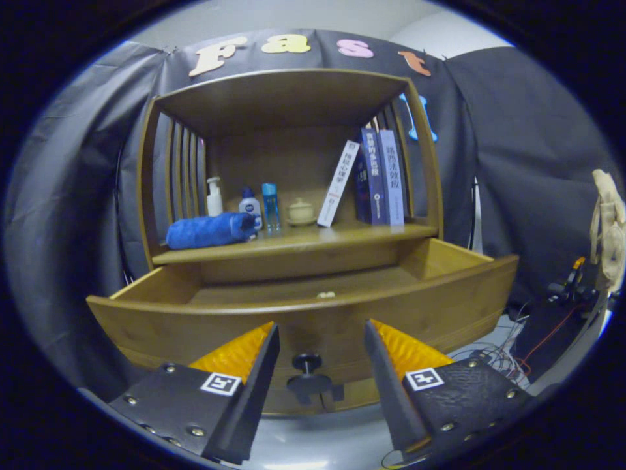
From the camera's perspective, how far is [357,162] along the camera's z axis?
53.5 centimetres

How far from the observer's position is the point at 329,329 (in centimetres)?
15.5

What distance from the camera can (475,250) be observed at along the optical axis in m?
0.980

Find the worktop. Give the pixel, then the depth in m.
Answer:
[316,240], 0.354 m

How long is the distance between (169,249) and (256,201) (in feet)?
0.965

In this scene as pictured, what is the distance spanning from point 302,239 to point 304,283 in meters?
0.126

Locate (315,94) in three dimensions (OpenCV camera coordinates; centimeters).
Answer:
(0.3, -38.6, 40.4)

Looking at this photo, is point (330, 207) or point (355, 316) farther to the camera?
point (330, 207)

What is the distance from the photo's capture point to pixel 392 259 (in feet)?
1.609

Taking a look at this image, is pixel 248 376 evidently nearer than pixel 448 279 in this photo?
Yes

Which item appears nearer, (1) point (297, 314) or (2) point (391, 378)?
(2) point (391, 378)

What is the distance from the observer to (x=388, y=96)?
406mm

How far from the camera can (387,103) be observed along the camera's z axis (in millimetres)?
432

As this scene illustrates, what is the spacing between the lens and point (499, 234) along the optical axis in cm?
78.1

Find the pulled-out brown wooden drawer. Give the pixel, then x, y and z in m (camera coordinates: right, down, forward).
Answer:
(420,303), at (0.093, 0.068, 0.159)

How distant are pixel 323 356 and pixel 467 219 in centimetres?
109.2

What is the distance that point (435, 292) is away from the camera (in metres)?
0.159

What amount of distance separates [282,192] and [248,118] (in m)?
0.288

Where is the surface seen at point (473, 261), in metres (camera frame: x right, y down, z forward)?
(0.222, 0.040, 0.234)

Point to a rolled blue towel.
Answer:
[210,230]
